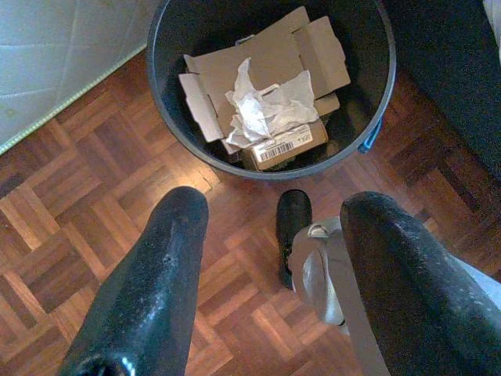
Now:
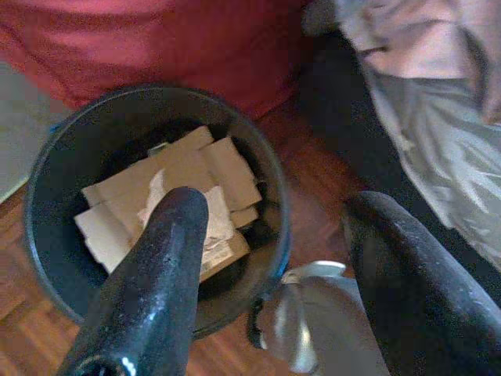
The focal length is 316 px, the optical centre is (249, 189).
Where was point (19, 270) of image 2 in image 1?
[92, 161]
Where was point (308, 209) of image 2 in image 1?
hidden
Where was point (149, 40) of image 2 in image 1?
out of view
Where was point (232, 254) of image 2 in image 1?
[313, 138]
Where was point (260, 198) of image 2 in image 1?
[348, 81]
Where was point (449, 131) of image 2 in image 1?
out of view
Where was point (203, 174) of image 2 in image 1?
[291, 59]
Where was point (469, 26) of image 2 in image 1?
out of view
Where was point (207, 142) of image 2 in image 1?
[302, 25]
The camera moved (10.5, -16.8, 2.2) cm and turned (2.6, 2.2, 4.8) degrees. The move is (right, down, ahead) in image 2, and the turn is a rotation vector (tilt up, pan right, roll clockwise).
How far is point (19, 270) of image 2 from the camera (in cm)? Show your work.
Same point in image 1: (92, 161)
Lens distortion: small
Without the rotation = (92, 161) rotated by (-2.6, -2.2, -4.8) degrees = (76, 189)
Parallax in y = 189 - 270 = -81 px
Pixels from centre = 189 - 189 = 0 px
Depth = (focal length * move down - pixels from centre * move ahead) / parallax = (316 * (-16.8) - 0 * 2.2) / (-81) = (-5308.8 - 0) / (-81) = -5308.8 / (-81) = 65.5 cm
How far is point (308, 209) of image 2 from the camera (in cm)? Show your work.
Same point in image 1: hidden, so can't triangulate
Depth by eye ~ 67.6 cm
